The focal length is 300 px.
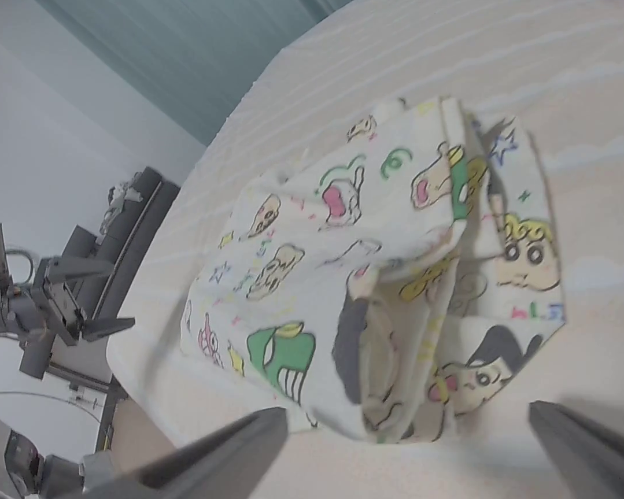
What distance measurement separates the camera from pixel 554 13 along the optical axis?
0.606ft

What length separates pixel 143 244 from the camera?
216.5cm

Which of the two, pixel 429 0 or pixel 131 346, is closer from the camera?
pixel 429 0

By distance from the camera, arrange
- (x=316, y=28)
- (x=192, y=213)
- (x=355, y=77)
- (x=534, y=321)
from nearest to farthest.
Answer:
1. (x=534, y=321)
2. (x=355, y=77)
3. (x=192, y=213)
4. (x=316, y=28)

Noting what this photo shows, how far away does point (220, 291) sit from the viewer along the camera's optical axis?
24.3 cm

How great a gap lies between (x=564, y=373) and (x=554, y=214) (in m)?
0.081

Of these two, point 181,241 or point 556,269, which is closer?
point 556,269

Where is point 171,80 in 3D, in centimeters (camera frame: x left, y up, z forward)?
(105.5, 117.4, 198.1)

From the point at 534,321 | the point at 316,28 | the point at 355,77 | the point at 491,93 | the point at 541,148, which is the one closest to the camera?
the point at 534,321

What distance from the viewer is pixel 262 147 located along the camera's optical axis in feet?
1.749

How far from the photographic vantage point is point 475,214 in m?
0.138

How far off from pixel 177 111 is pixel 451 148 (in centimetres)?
260.8

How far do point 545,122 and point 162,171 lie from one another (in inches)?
101.83

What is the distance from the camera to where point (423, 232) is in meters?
0.145

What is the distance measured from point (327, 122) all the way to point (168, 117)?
247.4 centimetres

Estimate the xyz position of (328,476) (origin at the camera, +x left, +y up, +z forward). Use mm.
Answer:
(-2, -123, 141)

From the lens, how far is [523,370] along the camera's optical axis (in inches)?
3.85

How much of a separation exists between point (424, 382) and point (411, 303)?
0.103ft

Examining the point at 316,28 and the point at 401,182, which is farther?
the point at 316,28

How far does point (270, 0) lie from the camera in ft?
4.319

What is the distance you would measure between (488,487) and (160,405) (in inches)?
14.88

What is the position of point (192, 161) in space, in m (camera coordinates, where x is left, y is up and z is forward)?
(1.006, 0.709, 2.462)

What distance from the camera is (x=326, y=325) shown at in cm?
11.4
